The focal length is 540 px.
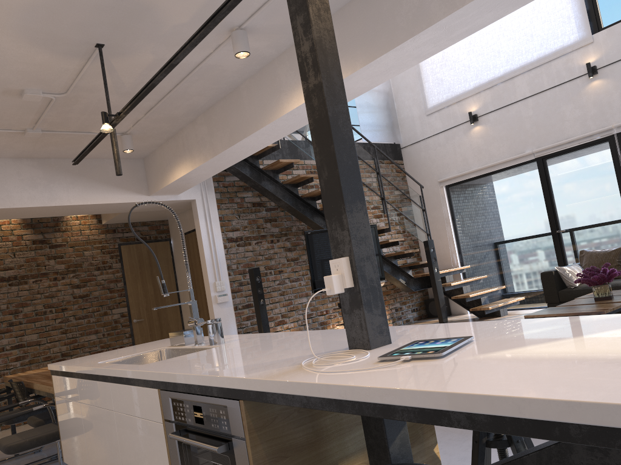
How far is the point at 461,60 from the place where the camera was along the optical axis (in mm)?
8023

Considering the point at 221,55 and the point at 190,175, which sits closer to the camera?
the point at 221,55

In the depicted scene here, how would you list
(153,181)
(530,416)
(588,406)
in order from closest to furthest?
(588,406) → (530,416) → (153,181)

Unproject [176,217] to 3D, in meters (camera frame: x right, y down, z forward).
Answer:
(-0.74, -0.13, 2.95)

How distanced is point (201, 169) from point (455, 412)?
4.72 meters

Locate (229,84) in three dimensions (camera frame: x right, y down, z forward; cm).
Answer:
(-67, -130, 448)

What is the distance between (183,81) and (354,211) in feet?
9.79

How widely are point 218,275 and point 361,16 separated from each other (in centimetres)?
397

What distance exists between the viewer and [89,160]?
5.86 meters

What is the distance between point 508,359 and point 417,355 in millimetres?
244

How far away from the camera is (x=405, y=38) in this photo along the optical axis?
10.3ft

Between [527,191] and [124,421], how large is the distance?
21.5 feet

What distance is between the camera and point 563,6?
22.4ft

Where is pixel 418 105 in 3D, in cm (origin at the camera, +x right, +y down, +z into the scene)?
(176, -221, 873)

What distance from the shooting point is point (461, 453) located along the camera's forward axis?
123 inches

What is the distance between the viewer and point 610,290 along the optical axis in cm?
449

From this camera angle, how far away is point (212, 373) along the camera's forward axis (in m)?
1.75

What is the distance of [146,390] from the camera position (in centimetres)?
218

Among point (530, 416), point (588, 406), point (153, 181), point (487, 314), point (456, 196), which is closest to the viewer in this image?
point (588, 406)

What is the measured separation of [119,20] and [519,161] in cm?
586

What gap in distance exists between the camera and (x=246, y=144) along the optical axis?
4.74m

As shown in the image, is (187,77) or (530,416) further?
(187,77)

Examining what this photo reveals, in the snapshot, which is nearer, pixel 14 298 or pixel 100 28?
pixel 100 28
